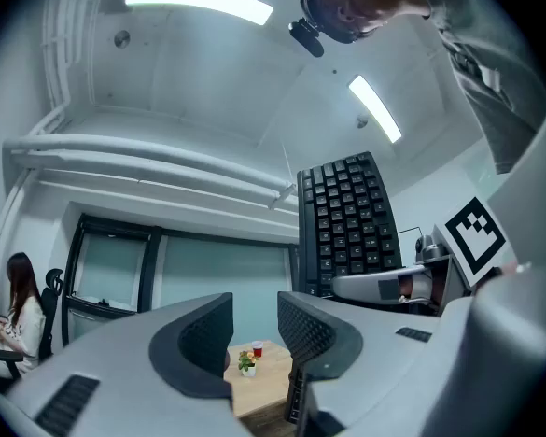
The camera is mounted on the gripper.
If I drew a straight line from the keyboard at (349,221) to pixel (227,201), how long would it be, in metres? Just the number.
1.23
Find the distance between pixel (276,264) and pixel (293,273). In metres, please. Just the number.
0.25
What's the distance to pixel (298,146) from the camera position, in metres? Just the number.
2.09
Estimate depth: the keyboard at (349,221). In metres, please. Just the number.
0.18
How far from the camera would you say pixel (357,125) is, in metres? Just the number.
1.65
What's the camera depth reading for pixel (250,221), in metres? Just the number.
1.43
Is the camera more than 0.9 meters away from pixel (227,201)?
yes
